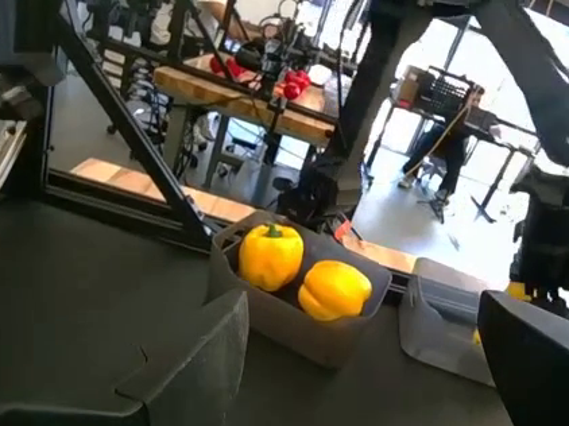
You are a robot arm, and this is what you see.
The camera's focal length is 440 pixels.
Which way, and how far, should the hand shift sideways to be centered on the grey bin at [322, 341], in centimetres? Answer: Approximately 2.3 centimetres to the left.
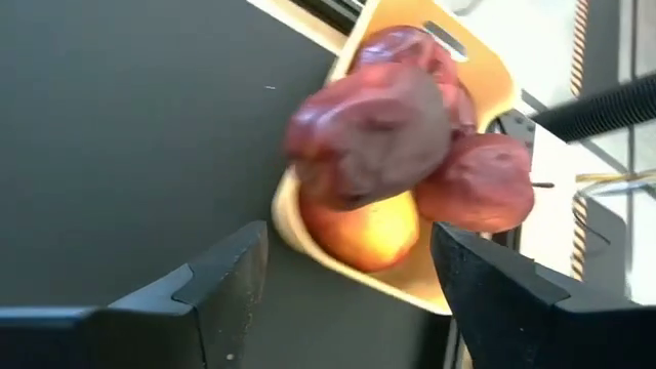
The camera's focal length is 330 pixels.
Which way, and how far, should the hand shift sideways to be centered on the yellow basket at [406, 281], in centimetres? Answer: Approximately 4.7 centimetres to the right.
